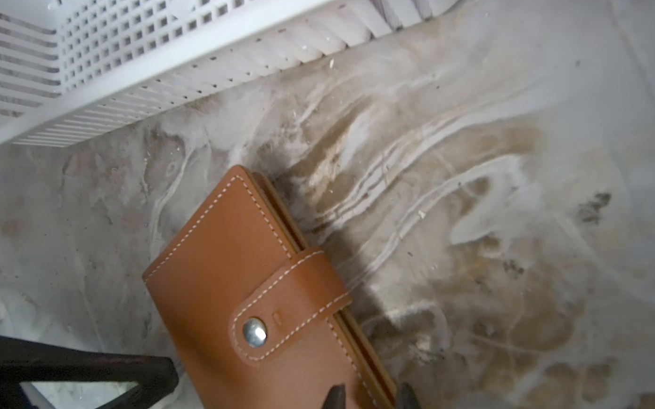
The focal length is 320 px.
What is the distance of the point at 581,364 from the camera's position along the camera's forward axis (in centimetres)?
7.7

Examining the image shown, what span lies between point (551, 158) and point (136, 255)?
0.654ft

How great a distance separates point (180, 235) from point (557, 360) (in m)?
0.140

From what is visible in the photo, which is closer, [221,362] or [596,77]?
[596,77]

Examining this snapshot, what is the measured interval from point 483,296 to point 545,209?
0.030 m

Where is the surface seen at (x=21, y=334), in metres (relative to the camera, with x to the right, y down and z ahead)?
(-0.226, 0.093, 0.267)

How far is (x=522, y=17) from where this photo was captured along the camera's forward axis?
86 millimetres

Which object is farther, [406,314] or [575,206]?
[406,314]

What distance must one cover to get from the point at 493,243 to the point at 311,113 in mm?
79

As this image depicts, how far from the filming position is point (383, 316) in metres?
0.109

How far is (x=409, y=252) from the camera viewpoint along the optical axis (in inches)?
4.09

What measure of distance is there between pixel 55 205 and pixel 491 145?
0.881 feet

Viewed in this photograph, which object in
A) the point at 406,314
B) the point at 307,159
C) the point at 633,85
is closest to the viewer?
the point at 633,85

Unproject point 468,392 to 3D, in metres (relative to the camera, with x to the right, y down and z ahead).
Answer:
(0.045, 0.056, 0.093)

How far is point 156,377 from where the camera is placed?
0.151 m

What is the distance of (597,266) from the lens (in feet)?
0.247

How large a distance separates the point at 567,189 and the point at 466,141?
31mm

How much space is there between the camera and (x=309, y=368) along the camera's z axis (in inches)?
4.14

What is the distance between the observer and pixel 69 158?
0.225 m

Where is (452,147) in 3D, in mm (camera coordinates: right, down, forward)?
(40, -17, 97)

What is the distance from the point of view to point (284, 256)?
0.110m

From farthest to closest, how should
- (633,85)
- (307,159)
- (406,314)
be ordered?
(307,159) → (406,314) → (633,85)
